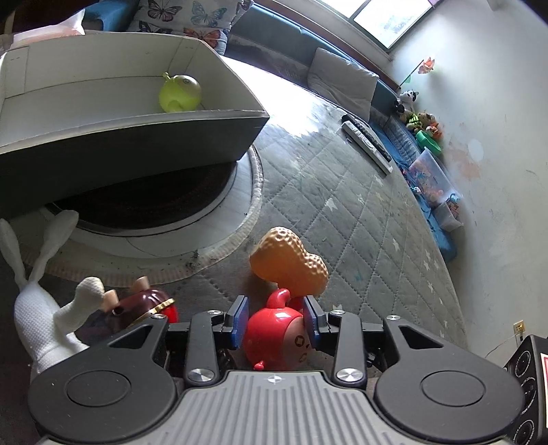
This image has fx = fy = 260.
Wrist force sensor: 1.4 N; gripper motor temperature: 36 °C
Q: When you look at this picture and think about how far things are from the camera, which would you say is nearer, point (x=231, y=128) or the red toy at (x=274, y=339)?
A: Pretty sure it's the red toy at (x=274, y=339).
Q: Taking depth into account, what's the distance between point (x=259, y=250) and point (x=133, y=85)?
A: 27.4 cm
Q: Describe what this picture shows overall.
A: A robot gripper reaches over a grey quilted surface holding several toys and an open container, with cushions, a blue seat and more toys in the background.
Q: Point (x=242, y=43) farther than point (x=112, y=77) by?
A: 109.8 cm, approximately.
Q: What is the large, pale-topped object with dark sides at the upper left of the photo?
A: It is an open, shallow box or tray with a pale inside and dark sides.
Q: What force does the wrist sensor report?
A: The wrist sensor reports a force of 1.4 N.
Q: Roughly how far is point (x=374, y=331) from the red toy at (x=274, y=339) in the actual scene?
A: Somewhere around 5.1 cm.
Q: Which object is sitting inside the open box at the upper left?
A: A small, shiny, yellow-green rounded object is inside the box.
